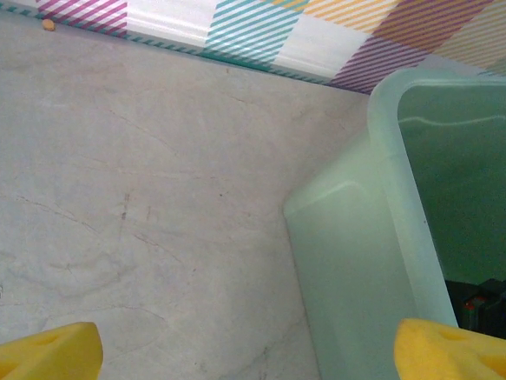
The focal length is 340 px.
Prompt: How far in front of the tool tip does the mint-green plastic bin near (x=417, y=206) sit along the approach axis, ignoring sideways offset?
Response: approx. 9.8 centimetres

Prompt: how much left or right till im lined up with the mint-green plastic bin
Response: right 9.4 centimetres

